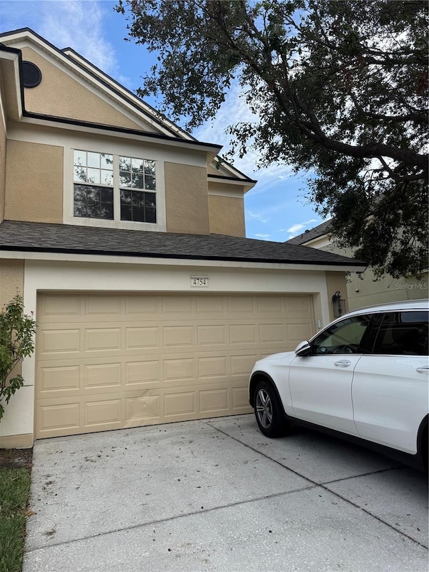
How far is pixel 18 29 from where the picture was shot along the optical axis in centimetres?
949

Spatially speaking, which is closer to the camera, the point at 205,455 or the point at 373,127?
the point at 205,455

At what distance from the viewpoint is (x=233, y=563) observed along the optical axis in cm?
273

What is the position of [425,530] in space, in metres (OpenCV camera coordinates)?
(1.67, 1.93, 3.05)

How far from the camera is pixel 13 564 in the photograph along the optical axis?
2.74 m

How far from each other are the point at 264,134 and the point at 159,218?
3.07 meters

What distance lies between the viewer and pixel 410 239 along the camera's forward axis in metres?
12.0

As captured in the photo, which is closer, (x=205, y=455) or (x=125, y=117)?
(x=205, y=455)

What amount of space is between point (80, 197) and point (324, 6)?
251 inches

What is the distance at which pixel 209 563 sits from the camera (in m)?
2.74

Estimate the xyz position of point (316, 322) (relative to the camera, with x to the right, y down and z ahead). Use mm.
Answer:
(2026, 722, 7719)

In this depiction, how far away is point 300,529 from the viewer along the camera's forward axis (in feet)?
10.3

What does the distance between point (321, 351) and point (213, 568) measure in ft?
8.91

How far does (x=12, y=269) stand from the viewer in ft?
18.8

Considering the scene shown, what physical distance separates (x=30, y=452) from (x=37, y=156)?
5.84m

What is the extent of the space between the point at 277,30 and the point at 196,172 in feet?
12.2

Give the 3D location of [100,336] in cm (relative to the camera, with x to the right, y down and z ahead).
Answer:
(-186, 82, 633)

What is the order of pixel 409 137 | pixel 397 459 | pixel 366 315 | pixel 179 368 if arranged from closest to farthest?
pixel 397 459
pixel 366 315
pixel 179 368
pixel 409 137

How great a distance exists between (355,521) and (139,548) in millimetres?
1781

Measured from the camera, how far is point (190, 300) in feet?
23.0

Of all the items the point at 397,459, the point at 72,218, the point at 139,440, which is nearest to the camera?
the point at 397,459

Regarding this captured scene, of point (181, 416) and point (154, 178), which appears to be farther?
point (154, 178)

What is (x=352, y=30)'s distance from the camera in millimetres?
7180
